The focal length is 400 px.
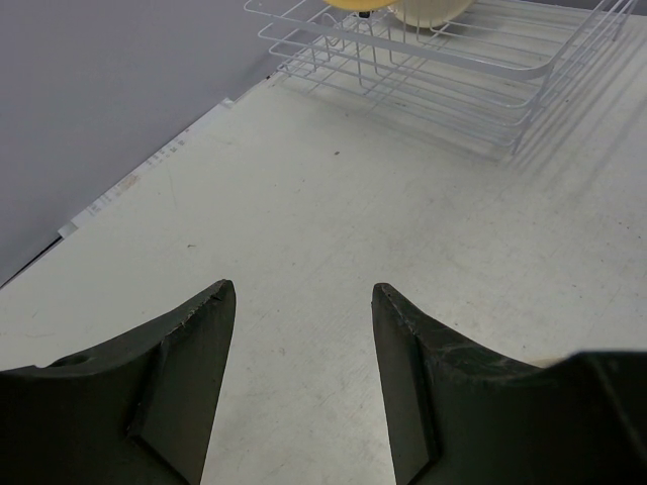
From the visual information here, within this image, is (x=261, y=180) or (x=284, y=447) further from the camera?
(x=261, y=180)

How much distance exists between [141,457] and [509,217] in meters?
0.380

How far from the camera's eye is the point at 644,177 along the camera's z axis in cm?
36.7

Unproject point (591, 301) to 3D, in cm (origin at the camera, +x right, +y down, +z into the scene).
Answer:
(22.1, 4.4, 31.4)

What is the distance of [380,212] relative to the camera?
0.418m

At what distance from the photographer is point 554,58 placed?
0.321m

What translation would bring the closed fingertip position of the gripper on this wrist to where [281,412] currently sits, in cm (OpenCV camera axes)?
(-2.3, 11.9, 17.3)

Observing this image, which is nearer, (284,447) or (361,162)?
(284,447)

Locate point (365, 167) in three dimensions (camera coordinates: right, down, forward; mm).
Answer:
(58, -92, 463)

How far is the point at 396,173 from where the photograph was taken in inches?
17.56

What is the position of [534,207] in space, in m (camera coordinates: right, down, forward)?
(0.209, -0.037, 0.377)

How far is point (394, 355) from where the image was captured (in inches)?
4.07

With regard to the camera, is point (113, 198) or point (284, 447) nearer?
point (284, 447)

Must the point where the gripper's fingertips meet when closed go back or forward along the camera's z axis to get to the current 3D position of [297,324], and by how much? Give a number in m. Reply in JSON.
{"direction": "forward", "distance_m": 0.216}

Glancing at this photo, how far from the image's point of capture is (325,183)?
0.463m

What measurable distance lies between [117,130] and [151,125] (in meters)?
0.050

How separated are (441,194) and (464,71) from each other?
0.220 meters

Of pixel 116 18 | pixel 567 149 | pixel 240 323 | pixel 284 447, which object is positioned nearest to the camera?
pixel 284 447

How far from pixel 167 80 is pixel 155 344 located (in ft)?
1.884

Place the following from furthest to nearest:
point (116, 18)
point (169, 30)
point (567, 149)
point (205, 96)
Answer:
1. point (205, 96)
2. point (169, 30)
3. point (116, 18)
4. point (567, 149)

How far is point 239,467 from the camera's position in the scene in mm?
305

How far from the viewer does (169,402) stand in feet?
0.282

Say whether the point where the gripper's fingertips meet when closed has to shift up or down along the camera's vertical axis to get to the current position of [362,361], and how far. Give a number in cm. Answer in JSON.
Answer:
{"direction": "down", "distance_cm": 7.9}

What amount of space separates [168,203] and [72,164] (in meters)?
0.148

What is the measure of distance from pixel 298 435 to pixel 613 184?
36.5 cm

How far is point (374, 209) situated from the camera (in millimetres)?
422

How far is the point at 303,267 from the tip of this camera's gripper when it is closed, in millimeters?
252
